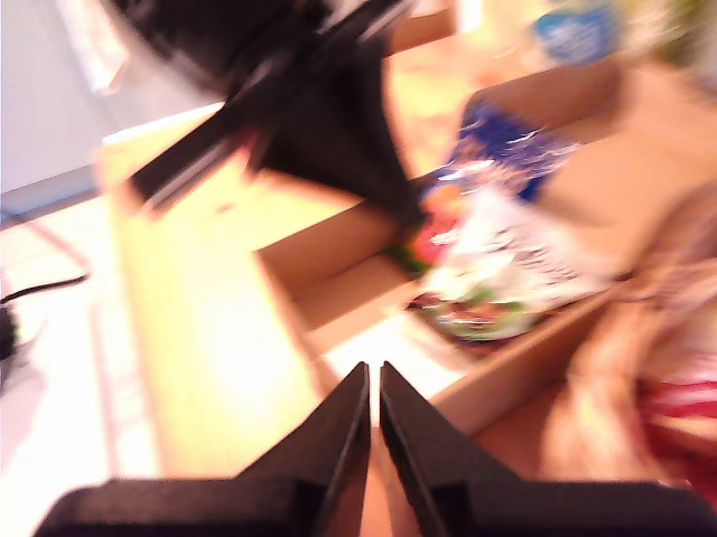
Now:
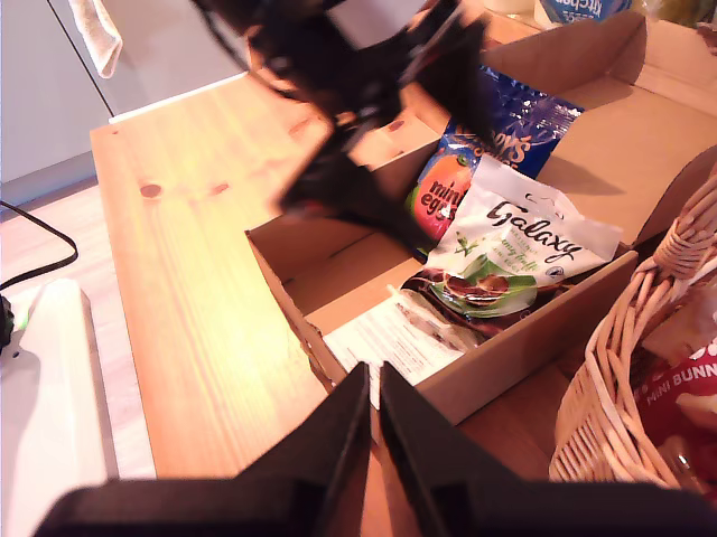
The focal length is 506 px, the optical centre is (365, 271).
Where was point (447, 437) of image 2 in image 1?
on the gripper
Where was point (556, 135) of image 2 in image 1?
[548, 170]
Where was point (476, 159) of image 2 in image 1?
[475, 189]
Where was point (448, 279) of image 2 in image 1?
[448, 302]
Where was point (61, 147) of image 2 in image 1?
[58, 160]
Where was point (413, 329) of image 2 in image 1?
[413, 350]
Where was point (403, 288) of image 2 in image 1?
[404, 309]
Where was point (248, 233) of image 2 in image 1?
[254, 252]
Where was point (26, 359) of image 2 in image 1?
[32, 369]
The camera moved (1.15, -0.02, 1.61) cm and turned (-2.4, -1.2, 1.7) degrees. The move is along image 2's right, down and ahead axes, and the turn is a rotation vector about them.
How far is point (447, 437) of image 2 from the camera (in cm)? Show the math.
Match in image 1: it moves with the camera, so can't triangulate
Estimated depth ≈ 9.1 cm
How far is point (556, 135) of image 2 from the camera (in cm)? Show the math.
Match in image 1: (548, 170)
Lens distortion: small
With the camera's turn undone = (548, 170) rotated by (2.4, 1.2, -1.7) degrees = (558, 141)
Parallax in y = 141 − 135 = 6 px, too small to triangulate
Estimated depth ≈ 37.2 cm
